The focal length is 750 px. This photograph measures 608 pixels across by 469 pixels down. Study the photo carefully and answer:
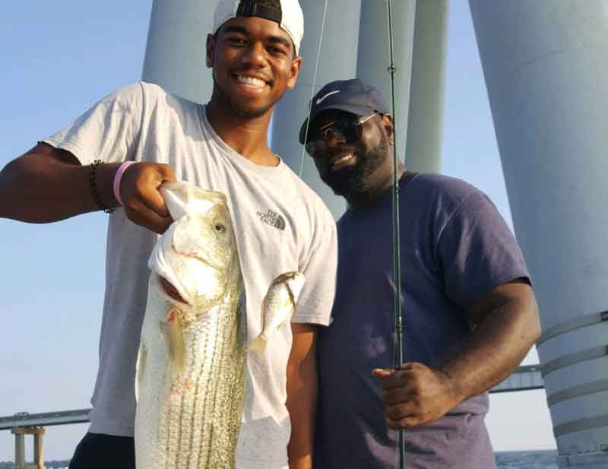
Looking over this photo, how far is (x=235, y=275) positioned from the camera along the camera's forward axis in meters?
2.24

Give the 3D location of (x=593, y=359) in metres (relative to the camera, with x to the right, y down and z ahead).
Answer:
(2.55, 1.09, 6.59)

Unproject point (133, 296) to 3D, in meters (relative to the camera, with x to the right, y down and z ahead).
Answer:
(-0.61, 0.22, 2.70)

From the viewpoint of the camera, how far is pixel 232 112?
10.2ft

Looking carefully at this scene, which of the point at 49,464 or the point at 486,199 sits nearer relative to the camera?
the point at 486,199

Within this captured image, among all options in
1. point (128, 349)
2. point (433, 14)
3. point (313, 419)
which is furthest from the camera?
point (433, 14)

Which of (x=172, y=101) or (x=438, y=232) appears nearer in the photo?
(x=172, y=101)

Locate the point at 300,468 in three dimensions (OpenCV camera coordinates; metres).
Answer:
(-0.02, 1.03, 3.30)

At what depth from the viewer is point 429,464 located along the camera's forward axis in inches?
141

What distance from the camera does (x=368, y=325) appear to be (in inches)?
153

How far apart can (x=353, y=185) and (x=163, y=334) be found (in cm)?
257

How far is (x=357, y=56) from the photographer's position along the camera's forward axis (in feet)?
47.5

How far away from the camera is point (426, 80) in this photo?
1756cm

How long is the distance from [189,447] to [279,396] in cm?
87

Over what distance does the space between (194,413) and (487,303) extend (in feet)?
6.56

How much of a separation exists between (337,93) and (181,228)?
2666 mm

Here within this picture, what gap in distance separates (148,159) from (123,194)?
63 cm

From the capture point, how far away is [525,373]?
139 feet

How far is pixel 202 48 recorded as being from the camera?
1087 cm

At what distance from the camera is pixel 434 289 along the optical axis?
393cm

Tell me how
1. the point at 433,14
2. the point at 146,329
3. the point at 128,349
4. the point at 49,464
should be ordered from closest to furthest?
1. the point at 146,329
2. the point at 128,349
3. the point at 433,14
4. the point at 49,464

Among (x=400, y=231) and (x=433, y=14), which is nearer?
(x=400, y=231)

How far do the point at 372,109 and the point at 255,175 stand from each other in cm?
180
